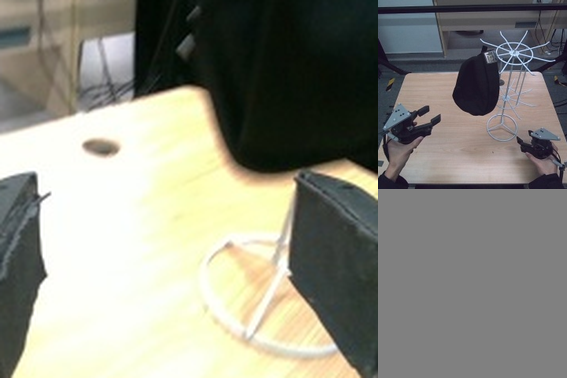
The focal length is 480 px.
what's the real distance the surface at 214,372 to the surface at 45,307 The distance is about 13.7 centimetres.
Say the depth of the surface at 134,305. 39.2 centimetres.
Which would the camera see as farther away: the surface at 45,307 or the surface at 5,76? The surface at 5,76 lies farther out.
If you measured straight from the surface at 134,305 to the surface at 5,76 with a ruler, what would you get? Somewhere around 199.2 centimetres.
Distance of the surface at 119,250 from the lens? Estimated at 44.2 centimetres.
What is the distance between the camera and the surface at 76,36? Around 165.5 centimetres.
